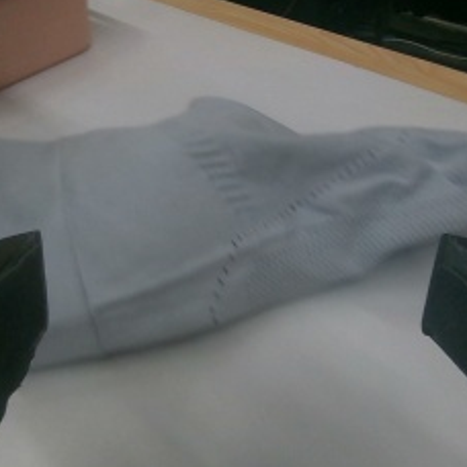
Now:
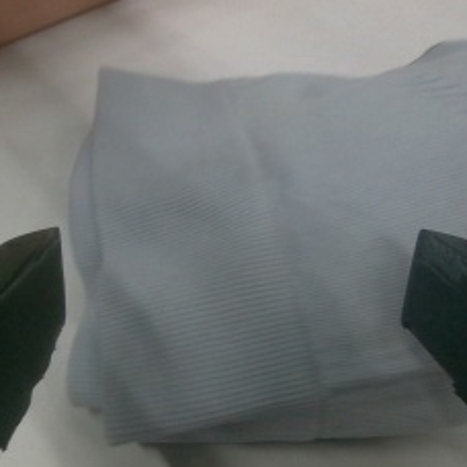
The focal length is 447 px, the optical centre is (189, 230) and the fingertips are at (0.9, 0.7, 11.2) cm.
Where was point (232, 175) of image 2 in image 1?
[45, 206]
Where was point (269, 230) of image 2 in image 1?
[66, 243]
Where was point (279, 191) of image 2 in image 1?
[73, 212]
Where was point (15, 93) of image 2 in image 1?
out of view
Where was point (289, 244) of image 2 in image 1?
[77, 244]
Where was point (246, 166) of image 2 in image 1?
[54, 199]
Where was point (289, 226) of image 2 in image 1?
[79, 237]
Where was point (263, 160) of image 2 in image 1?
[65, 193]
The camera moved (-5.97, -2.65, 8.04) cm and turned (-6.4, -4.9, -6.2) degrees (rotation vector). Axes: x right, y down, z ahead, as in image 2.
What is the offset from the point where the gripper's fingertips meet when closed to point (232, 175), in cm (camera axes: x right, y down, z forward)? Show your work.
Same point in image 1: (45, 206)
Lens distortion: small
Corrected for the turn = (45, 206) rotated by (6.4, 4.9, 6.2) degrees = (90, 143)
Parallax in x = 90 - 232 = -142 px
Pixels from centre = 90 - 189 = -99 px
Depth = (focal length × move right - pixels from centre × move ahead) / parallax = (447 × (-5.97) - (-99) × 8.04) / (-142) = (-2668.59 - (-795.96)) / (-142) = -1872.63 / (-142) = 13.2 cm
Right of the camera = (x - centre x) × depth / focal length = (232 - 189) × 13.2 / 447 = 1.3 cm
Down from the camera = (y - centre y) × depth / focal length = (175 - 230) × 13.2 / 447 = -1.6 cm
Offset = (right, down, depth) - fingertips = (1.3, -1.6, 13.2) - (0.9, 0.7, 11.2) = (0.4, -2.3, 2.0) cm
Would the fingertips close on that exact spot? no
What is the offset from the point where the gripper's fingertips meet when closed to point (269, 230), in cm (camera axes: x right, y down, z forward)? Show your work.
Same point in image 1: (66, 243)
Lens distortion: small
Corrected for the turn = (66, 243) rotated by (6.4, 4.9, 6.2) degrees = (108, 182)
Parallax in x = 108 - 269 = -161 px
Pixels from centre = 108 - 189 = -81 px
Depth = (focal length × move right - pixels from centre × move ahead) / parallax = (447 × (-5.97) - (-81) × 8.04) / (-161) = (-2668.59 - (-651.24)) / (-161) = -2017.35 / (-161) = 12.5 cm
Right of the camera = (x - centre x) × depth / focal length = (269 - 189) × 12.5 / 447 = 2.2 cm
Down from the camera = (y - centre y) × depth / focal length = (230 - 230) × 12.5 / 447 = 0.0 cm
Offset = (right, down, depth) - fingertips = (2.2, 0.0, 12.5) - (0.9, 0.7, 11.2) = (1.3, -0.7, 1.3) cm
Would the fingertips close on that exact spot? maybe
